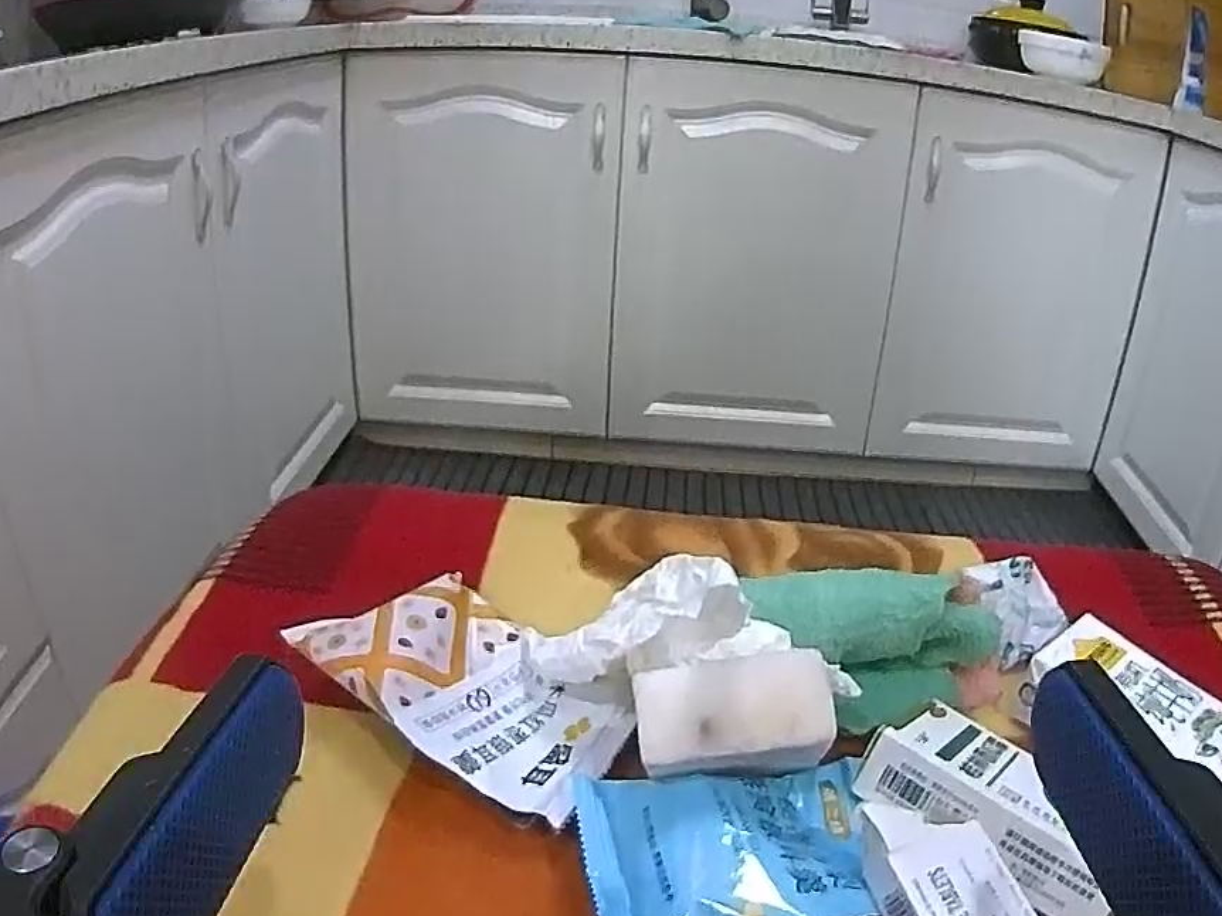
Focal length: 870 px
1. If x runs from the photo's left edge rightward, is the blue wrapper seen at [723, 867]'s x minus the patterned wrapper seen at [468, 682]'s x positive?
yes
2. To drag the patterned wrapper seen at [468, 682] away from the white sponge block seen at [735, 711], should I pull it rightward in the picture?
no
